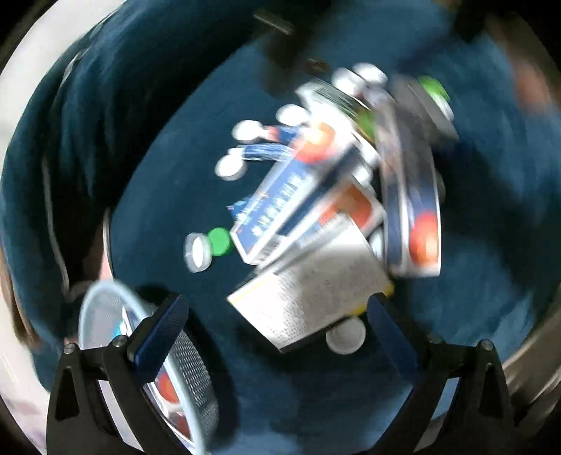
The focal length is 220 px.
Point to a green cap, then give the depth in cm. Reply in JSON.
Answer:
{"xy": [219, 241], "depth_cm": 21.8}

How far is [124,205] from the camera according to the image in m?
0.329

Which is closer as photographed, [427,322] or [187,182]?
[427,322]

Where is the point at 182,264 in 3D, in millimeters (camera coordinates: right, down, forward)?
(-114, 38, 236)

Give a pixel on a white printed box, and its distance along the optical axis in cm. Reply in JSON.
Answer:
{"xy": [309, 298], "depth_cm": 14.4}

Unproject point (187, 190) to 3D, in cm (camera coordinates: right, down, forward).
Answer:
(-12.0, -5.6, 26.2)

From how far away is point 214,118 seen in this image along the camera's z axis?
0.283 metres

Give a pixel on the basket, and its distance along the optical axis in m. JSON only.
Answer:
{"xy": [101, 290], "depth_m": 0.185}

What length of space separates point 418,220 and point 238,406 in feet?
0.806

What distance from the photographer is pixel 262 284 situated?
147 mm

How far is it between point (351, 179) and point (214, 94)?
29.5 centimetres

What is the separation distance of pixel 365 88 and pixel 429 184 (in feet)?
0.448

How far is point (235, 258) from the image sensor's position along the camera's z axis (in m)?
0.211

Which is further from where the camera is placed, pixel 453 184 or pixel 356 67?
pixel 356 67

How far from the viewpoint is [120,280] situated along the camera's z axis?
282mm

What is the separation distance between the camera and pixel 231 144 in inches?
9.95

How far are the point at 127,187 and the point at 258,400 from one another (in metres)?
0.420

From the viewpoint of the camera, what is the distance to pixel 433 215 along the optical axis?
12.8cm

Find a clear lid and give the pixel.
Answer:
(198, 250)

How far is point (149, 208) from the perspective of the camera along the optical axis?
29.0cm

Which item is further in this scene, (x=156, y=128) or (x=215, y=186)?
(x=156, y=128)
